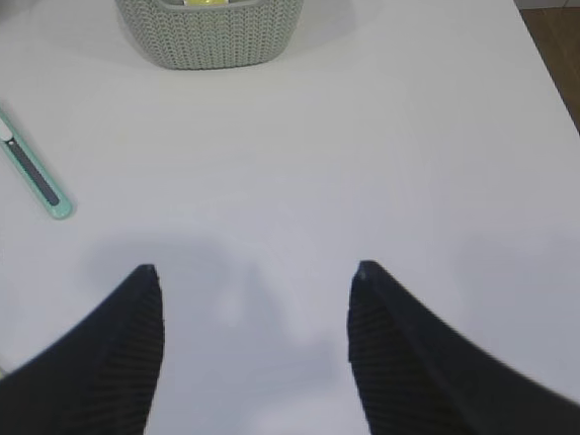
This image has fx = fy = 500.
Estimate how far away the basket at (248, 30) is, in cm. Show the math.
Actual size ≈ 13.2 cm
Edge pixels: (119, 9), (300, 9)
Size in the image = 300 − 119 = 181 px
Depth = focal length × actual size ÷ size in the image = 500 × 13.2 ÷ 181 = 36.5 cm
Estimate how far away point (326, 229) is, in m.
0.342
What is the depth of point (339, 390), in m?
0.289
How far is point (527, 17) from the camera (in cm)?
149.3
